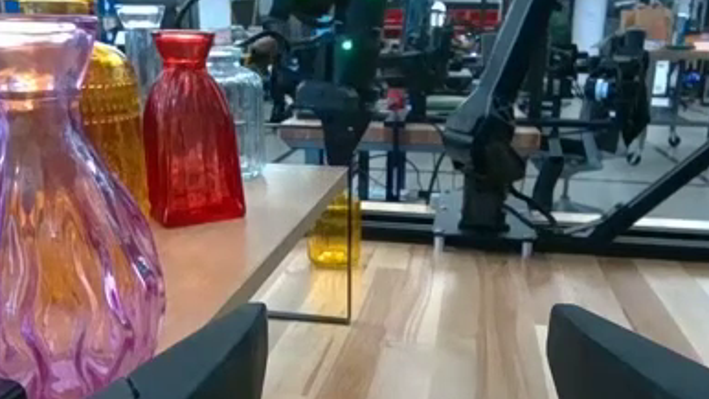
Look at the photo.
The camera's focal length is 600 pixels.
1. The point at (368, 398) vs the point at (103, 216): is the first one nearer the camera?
no
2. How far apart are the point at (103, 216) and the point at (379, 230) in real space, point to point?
approx. 626 mm
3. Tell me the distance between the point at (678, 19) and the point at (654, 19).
approx. 377 mm
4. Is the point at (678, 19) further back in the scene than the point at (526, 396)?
yes
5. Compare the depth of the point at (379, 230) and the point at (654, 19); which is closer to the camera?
the point at (379, 230)
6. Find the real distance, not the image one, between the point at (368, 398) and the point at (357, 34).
approx. 371 mm
